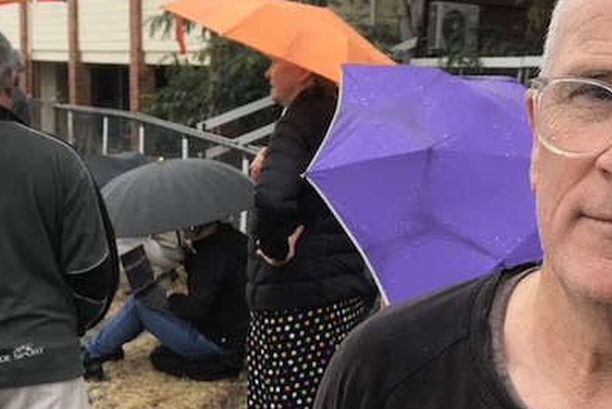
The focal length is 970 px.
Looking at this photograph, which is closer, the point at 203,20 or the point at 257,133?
the point at 203,20

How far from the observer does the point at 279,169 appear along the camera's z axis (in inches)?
143

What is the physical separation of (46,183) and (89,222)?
18 centimetres

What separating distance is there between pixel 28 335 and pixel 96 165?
15.8 feet

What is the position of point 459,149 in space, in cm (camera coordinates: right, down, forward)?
(47, -17, 299)

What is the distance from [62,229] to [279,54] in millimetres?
1103

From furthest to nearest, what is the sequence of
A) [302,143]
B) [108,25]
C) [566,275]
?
[108,25]
[302,143]
[566,275]

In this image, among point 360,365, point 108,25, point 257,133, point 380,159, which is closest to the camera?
point 360,365

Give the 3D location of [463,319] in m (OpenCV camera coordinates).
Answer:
(0.23, 0.17, 1.39)

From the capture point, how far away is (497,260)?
9.35ft

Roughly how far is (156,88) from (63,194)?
16282mm

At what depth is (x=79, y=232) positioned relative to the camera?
10.3 ft

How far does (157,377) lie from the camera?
624 cm

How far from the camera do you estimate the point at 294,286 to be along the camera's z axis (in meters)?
3.69

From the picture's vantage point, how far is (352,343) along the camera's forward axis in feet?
4.83

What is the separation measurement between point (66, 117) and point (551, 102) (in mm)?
12292

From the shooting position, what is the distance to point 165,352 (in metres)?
6.33

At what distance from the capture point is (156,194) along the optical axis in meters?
5.58

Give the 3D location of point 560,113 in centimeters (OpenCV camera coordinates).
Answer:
(32, -12, 123)

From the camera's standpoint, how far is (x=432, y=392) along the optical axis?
1.33 meters

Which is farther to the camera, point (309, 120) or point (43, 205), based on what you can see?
point (309, 120)

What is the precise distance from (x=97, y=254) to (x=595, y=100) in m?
2.25

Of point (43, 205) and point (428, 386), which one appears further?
point (43, 205)
